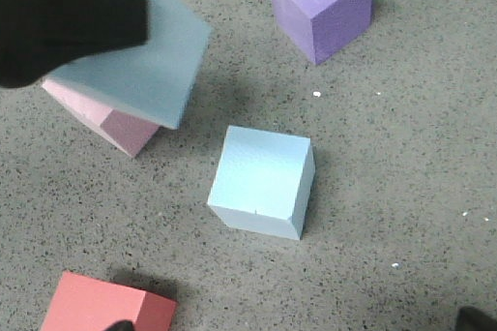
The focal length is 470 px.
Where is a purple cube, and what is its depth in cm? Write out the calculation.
Position in the image: (321, 25)
Edges: (284, 31), (364, 31)
Span in the image = 364 - 284 = 80 px
Physical span ≈ 6.8 cm
Depth = focal length × physical span / span in the image = 470 × 6.8 / 80 = 40.0 cm
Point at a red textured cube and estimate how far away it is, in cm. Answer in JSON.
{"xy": [87, 304], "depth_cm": 30.9}
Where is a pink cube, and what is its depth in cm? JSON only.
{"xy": [128, 132], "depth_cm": 37.8}
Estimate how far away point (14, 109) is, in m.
0.430
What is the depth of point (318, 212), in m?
0.374
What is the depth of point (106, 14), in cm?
18.5
